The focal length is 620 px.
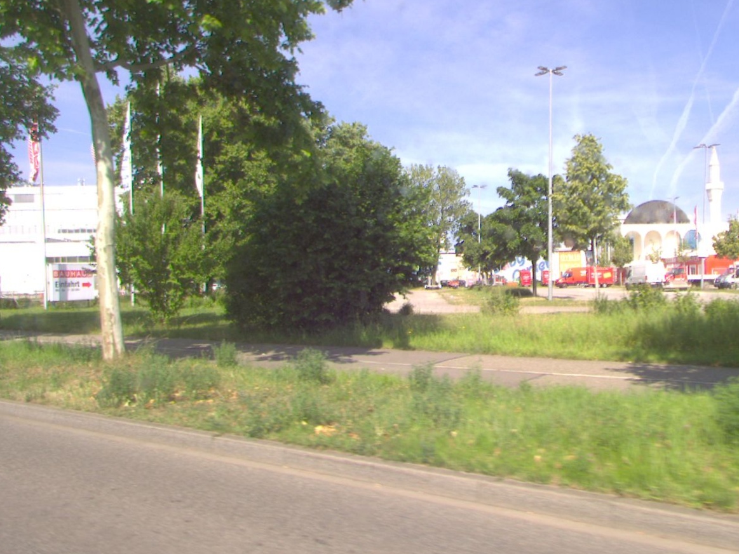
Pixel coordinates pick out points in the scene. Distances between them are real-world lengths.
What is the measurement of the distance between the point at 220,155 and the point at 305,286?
41.7 meters

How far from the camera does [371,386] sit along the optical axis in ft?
28.1

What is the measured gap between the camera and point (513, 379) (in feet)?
32.6

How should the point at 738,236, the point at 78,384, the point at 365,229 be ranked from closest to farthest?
the point at 78,384 < the point at 365,229 < the point at 738,236

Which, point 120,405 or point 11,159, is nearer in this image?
point 120,405

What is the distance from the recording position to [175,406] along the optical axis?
26.2 feet

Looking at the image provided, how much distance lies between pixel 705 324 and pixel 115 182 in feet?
37.8

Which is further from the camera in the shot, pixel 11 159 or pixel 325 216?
pixel 11 159

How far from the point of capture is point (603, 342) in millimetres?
12562

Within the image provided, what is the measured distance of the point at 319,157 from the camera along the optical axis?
13908 millimetres

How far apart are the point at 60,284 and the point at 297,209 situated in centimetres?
2617

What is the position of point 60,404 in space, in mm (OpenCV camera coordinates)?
(-3907, 1570, 8588)

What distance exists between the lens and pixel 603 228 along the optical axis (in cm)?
2055

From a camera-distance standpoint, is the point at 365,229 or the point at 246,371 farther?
the point at 365,229

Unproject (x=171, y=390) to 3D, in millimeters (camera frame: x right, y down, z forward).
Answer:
(-2489, 1402, 8396)

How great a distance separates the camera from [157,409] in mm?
7919

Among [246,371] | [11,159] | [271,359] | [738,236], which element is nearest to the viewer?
[246,371]

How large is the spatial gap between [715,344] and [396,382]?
682 centimetres

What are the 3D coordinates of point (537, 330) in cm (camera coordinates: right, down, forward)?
(387, 117, 1401)

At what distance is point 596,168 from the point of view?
20.8 metres

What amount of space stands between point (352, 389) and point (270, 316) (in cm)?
1130

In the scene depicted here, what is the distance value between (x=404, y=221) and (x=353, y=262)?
2.13 metres

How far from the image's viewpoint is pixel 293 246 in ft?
54.5
